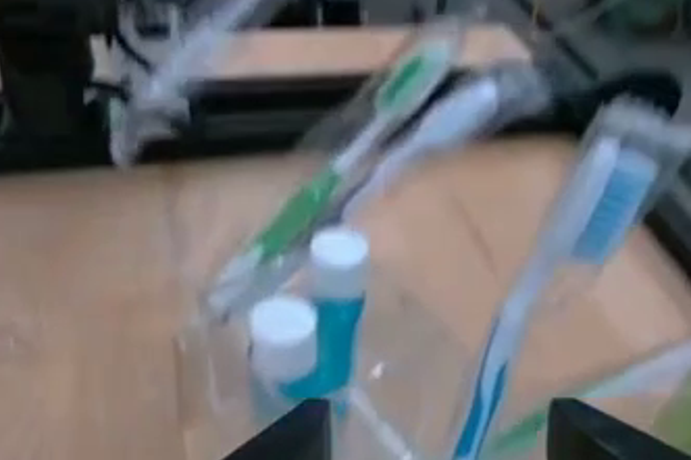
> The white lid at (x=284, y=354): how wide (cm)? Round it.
2
